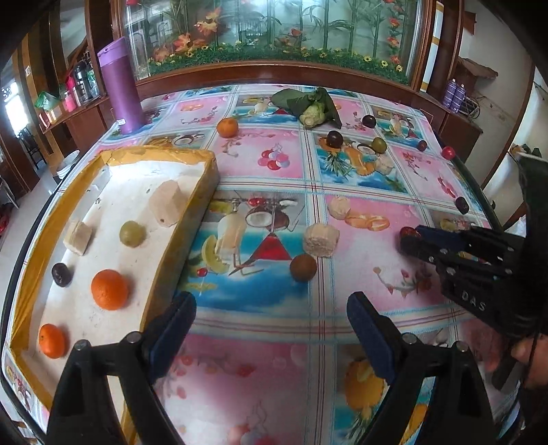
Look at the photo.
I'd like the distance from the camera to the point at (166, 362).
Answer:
About 6.7 cm.
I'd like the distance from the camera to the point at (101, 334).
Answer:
About 12.6 cm.
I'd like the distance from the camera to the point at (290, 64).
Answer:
About 84.1 cm.
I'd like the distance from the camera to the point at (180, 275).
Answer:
About 16.6 cm.
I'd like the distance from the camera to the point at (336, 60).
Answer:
About 82.5 cm.
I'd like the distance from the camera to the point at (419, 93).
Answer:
About 82.6 cm.
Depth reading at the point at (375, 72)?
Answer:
About 82.9 cm.
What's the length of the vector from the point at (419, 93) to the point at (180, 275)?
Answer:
About 150.7 cm.
